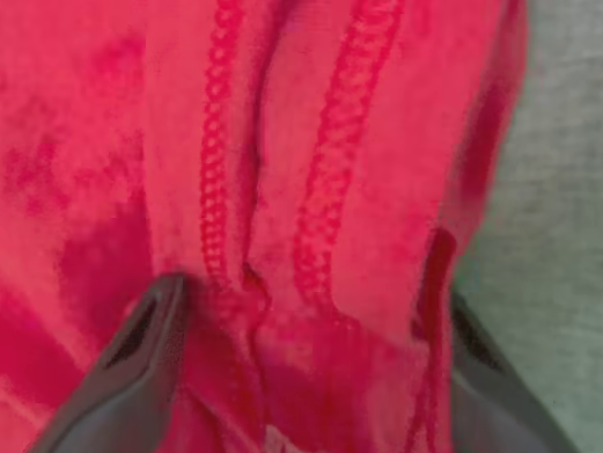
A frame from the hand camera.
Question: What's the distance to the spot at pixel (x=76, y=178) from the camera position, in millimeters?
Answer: 107

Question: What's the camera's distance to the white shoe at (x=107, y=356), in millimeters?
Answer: Not in this picture

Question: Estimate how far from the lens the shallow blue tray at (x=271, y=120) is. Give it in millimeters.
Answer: Not visible

